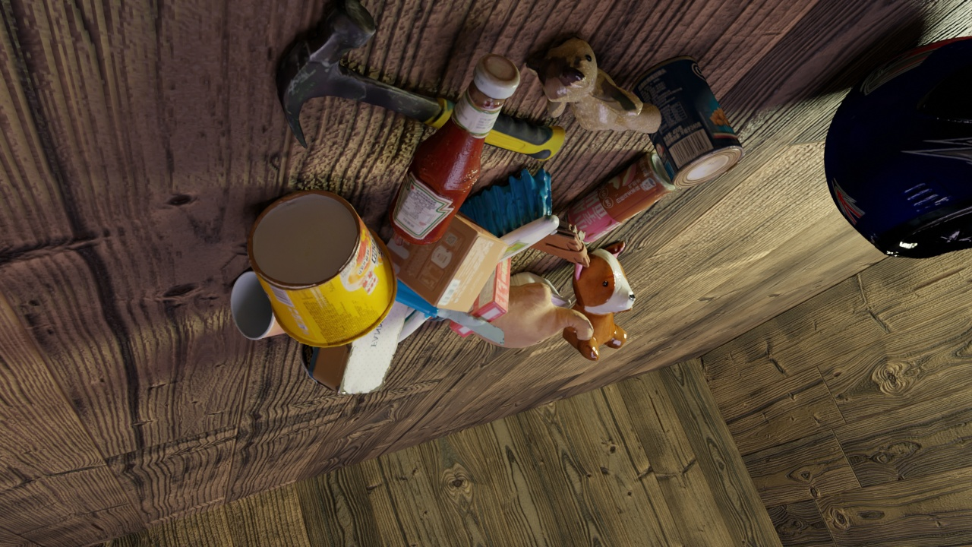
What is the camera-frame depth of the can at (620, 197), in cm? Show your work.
Opposite edges: (575, 227), (664, 167)
Actual size across the line of sight: about 14.0 cm
Apparent size = sqrt((664 - 575)^2 + (227 - 167)^2) = 107 px
Focal length: about 700 px
Depth = focal length * actual size / apparent size = 700 * 14.0 / 107 = 91.6 cm
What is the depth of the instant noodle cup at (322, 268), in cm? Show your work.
Opposite edges: (287, 194), (357, 339)
Actual size across the line of sight: about 15.9 cm
Apparent size = sqrt((357 - 287)^2 + (339 - 194)^2) = 161 px
Depth = focal length * actual size / apparent size = 700 * 15.9 / 161 = 69.1 cm
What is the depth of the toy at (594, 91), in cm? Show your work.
Opposite edges: (553, 46), (648, 133)
Actual size across the line of sight: about 11.7 cm
Apparent size = sqrt((648 - 553)^2 + (133 - 46)^2) = 129 px
Depth = focal length * actual size / apparent size = 700 * 11.7 / 129 = 63.5 cm
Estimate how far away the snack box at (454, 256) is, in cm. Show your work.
Opposite edges: (393, 234), (481, 291)
Actual size across the line of sight: about 11.6 cm
Apparent size = sqrt((481 - 393)^2 + (291 - 234)^2) = 105 px
Depth = focal length * actual size / apparent size = 700 * 11.6 / 105 = 77.3 cm
